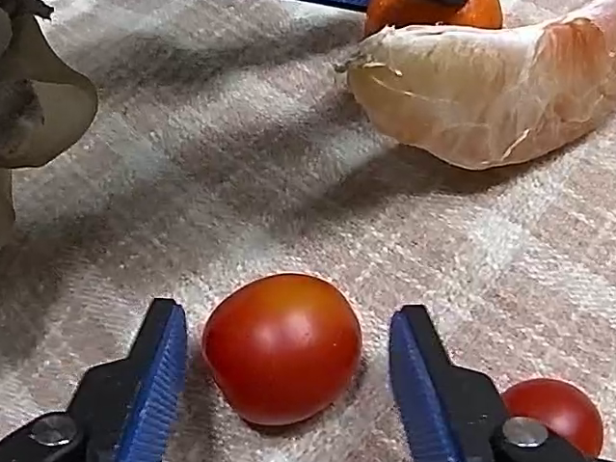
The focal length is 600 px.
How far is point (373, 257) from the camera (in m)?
0.14
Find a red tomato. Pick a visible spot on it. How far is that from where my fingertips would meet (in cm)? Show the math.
Where the fingertips would meet: pixel (286, 331), depth: about 12.9 cm
Red tomato: pixel (285, 339), depth: about 11.1 cm
Ahead = object depth - fingertip depth = 11.1 - 12.9 = -1.8 cm
Right of the fingertips: about 0.0 cm
Down from the fingertips: about -0.3 cm
Distance = sqrt(ahead^2 + right^2 + down^2) = sqrt((-1.8)^2 + 0.0^2 + (-0.3)^2) = 1.8 cm
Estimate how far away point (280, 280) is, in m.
0.12
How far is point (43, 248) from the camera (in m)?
0.17
